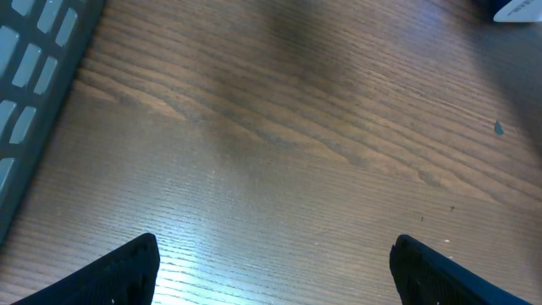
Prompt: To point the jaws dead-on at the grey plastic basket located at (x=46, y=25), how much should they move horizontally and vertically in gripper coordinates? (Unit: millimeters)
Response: left 138, up 69

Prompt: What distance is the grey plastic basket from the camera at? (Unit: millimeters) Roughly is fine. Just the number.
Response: 166

